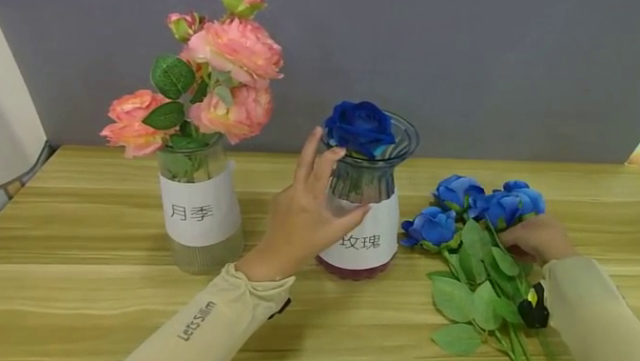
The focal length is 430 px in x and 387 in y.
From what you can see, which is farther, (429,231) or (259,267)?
(429,231)

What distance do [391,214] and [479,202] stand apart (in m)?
0.163

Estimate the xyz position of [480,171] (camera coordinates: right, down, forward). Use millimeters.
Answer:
(282, -16, 737)

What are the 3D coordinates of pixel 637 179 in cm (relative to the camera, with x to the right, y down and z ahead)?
(55.1, 0.2, 70.3)

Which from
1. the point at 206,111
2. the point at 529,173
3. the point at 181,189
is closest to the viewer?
the point at 206,111

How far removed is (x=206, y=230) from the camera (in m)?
0.504

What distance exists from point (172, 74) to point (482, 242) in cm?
42.7

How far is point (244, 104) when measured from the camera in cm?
37.7

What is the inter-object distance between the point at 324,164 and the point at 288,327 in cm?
22.4

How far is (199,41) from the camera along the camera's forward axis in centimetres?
33.8

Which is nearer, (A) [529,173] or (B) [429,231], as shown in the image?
(B) [429,231]

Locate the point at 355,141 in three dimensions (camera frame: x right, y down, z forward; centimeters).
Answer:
(3.2, -4.0, 39.3)

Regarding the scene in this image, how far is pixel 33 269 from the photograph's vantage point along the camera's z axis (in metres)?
0.553

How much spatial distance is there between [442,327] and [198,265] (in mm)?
293

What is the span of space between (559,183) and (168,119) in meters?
0.629

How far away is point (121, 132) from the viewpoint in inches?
15.78

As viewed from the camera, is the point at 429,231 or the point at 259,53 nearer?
the point at 259,53

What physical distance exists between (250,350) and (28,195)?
1.303 ft

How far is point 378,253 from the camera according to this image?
0.505 meters

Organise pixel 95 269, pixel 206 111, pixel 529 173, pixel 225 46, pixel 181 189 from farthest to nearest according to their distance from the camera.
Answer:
pixel 529 173 > pixel 95 269 > pixel 181 189 > pixel 206 111 > pixel 225 46

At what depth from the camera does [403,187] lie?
0.663 metres

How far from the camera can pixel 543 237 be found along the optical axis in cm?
47.8

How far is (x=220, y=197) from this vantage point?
497 millimetres
